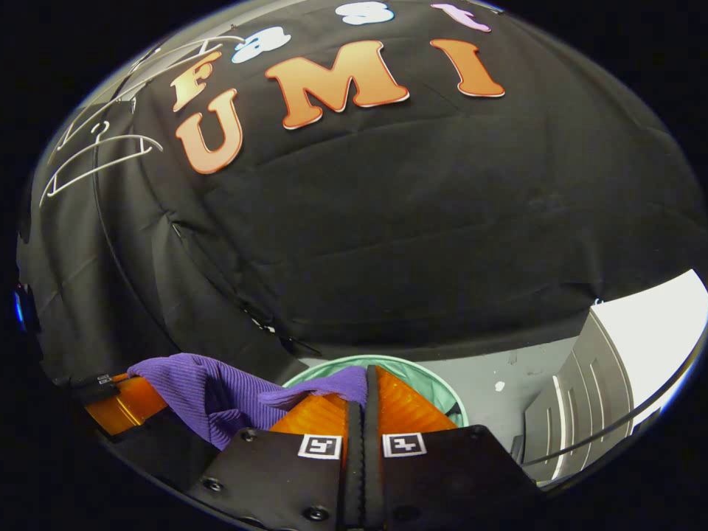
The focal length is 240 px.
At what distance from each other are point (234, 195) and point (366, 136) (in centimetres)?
47.7

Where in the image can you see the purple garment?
(210, 387)

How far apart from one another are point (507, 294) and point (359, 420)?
863 millimetres

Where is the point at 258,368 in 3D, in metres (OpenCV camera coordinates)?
(-0.400, 0.480, 0.837)

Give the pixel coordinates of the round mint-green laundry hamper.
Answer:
[428, 372]

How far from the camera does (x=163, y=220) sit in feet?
2.195

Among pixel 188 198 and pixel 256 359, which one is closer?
pixel 188 198

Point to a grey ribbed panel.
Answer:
(579, 420)

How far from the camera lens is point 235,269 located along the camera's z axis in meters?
0.846

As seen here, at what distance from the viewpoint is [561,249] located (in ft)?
1.944

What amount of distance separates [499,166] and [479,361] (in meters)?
0.953

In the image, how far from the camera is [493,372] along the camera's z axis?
828mm

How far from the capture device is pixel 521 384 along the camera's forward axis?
67.7cm

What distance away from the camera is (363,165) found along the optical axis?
23.88 inches

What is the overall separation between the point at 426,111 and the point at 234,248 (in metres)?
0.823

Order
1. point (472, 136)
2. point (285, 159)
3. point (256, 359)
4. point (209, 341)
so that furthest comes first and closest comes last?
point (256, 359) → point (209, 341) → point (285, 159) → point (472, 136)

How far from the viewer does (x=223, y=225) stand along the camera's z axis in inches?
30.02

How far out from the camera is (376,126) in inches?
21.42

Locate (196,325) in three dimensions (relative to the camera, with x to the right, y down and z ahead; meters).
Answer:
(-0.574, 0.242, 0.693)

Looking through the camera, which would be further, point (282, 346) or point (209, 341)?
point (282, 346)
